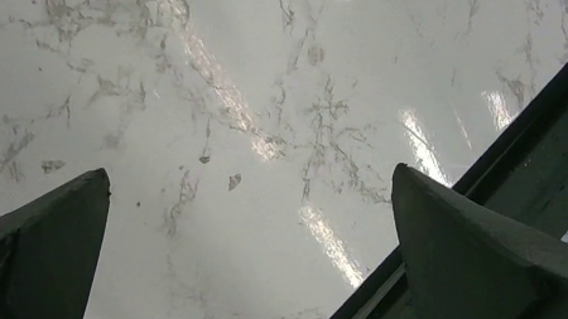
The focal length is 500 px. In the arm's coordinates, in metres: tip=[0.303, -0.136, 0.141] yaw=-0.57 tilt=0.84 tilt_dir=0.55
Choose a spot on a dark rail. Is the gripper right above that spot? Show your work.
Dark rail: pixel (549, 179)
Going straight down, the gripper lands at: (144, 121)
Offset right in the picture ≈ 0.376 m
Offset up in the picture ≈ -0.084 m
Picture right, in the arm's axes = (cos(yaw), sin(yaw)) = (cos(-0.57), sin(-0.57)) = (0.842, -0.540)
Picture up, in the arm's axes = (-sin(yaw), cos(yaw)) = (0.540, 0.842)
Move = offset right * picture right + offset up * picture up = 0.376 * (0.842, -0.540) + (-0.084) * (0.540, 0.842) = (0.271, -0.274) m
New position = tip + move = (0.303, -0.136) + (0.271, -0.274) = (0.574, -0.410) m
Length of the move = sqrt(0.271^2 + (-0.274)^2) = 0.385 m
Lined up (within 0.02 m)? 0.385 >= 0.02, so no
